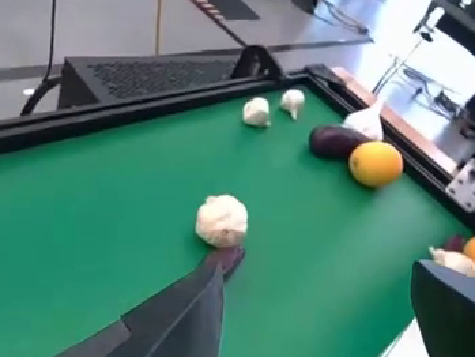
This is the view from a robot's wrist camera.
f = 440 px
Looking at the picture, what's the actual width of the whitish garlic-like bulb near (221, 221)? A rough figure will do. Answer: 0.04 m
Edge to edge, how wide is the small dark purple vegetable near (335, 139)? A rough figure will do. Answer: 0.05 m
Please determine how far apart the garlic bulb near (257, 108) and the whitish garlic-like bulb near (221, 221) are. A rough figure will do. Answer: 0.22 m
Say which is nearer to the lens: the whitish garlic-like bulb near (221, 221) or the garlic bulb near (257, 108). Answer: The whitish garlic-like bulb
